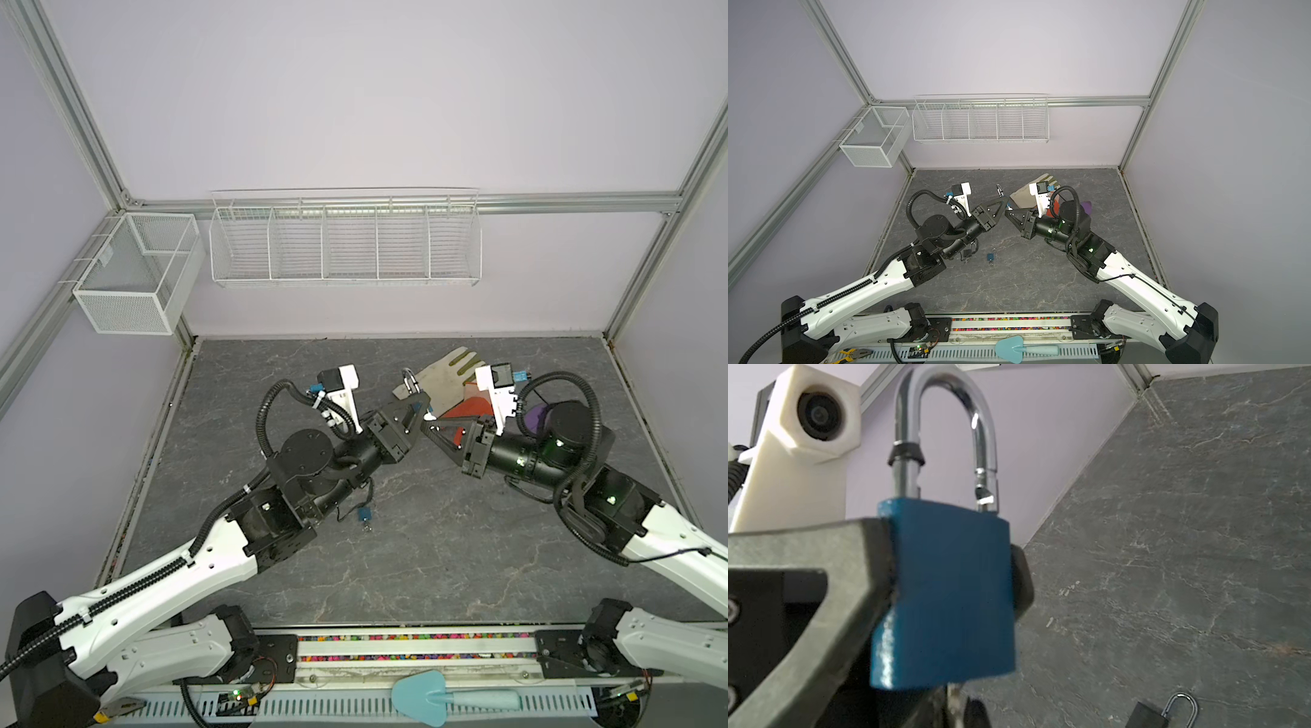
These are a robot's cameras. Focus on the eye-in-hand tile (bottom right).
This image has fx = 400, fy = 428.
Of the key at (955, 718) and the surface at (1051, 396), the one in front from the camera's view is the key at (955, 718).
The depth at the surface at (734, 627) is 0.099 meters.
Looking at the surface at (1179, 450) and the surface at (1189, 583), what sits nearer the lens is the surface at (1189, 583).
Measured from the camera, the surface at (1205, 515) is 0.564 meters away.
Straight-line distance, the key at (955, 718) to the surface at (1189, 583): 0.484 meters.
